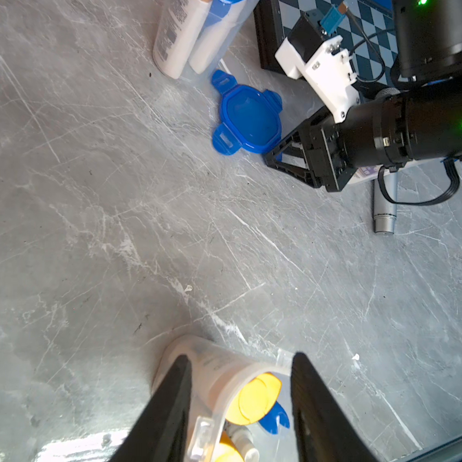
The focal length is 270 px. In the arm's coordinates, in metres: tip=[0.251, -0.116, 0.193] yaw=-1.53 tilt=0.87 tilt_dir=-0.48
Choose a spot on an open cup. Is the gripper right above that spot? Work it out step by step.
Open cup: pixel (217, 374)
Spot straight below the gripper: (142, 320)
Offset right in the image ≈ 0.021 m
Offset up in the image ≈ -0.019 m
Image right, in the arm's axes = (cos(yaw), sin(yaw)) = (cos(-1.53), sin(-1.53)) = (0.041, -0.999)
Image up, in the arm's axes = (-sin(yaw), cos(yaw)) = (0.999, 0.041)
Move = offset right · image right + offset up · image up = 0.021 · (0.041, -0.999) + (-0.019) · (0.999, 0.041) = (-0.018, -0.022) m
Goal = tip + move = (0.251, -0.116) + (-0.018, -0.022) = (0.233, -0.138) m
Distance to move = √((-0.018)² + (-0.022)²) = 0.028 m
Lined up (within 0.02 m)? 0.028 ≥ 0.02, so no
